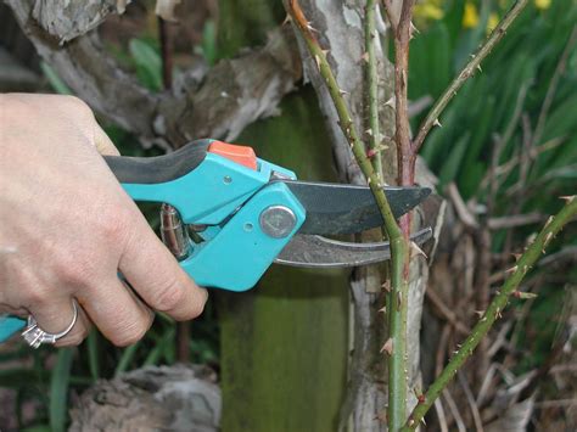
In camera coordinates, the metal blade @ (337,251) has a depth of 514 millimetres.
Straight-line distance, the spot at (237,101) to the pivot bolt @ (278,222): 117 millimetres.
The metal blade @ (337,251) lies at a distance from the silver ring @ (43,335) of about 109 millimetres.
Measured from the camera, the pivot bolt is 492 millimetres away.
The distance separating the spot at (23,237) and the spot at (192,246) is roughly 78 millimetres.
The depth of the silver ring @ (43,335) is 496 millimetres.
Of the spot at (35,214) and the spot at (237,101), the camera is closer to the spot at (35,214).
